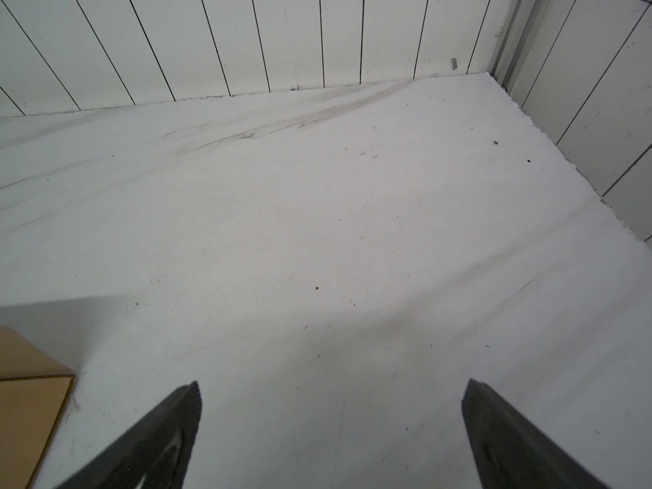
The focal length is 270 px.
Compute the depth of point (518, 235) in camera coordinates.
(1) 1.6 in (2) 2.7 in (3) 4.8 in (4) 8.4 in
4
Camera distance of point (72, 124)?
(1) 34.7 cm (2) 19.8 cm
1
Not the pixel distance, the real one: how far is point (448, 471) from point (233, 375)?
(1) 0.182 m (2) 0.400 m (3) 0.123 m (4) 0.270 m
3
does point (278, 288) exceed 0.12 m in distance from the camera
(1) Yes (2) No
1
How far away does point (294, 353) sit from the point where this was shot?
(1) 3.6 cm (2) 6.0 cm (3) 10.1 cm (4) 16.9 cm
4
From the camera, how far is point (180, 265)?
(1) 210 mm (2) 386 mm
1
